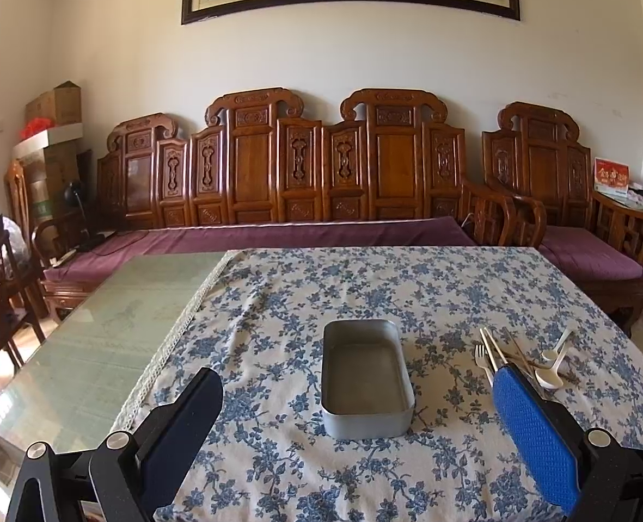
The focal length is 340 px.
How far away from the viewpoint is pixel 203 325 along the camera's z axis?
66.3 cm

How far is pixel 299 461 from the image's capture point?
1.211 ft

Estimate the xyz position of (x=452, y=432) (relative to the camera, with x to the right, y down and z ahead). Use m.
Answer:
(0.175, 0.235, 0.388)

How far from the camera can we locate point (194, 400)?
97mm

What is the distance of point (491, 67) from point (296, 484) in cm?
186.8

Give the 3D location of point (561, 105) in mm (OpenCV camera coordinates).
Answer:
(1290, -891, 1354)

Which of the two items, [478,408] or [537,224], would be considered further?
[537,224]

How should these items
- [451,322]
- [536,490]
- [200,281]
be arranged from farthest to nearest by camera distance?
[200,281] > [451,322] > [536,490]

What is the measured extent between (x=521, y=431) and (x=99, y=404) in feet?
2.011

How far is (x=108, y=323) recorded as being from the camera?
67.9 cm

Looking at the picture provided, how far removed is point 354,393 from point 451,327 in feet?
0.843

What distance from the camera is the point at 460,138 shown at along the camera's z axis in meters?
1.471

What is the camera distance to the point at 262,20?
139.2 centimetres

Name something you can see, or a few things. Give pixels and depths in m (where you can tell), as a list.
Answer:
- blue floral cloth (413, 297): 0.723 m
- glass-topped table (103, 340)
- carved wooden sofa (304, 188): 1.606 m
- empty grey metal tin (367, 378): 0.502 m

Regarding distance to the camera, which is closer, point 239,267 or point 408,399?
point 408,399

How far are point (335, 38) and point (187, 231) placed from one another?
1.219 meters

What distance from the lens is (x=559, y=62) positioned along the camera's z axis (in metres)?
1.258

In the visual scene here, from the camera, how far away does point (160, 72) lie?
59.90 inches
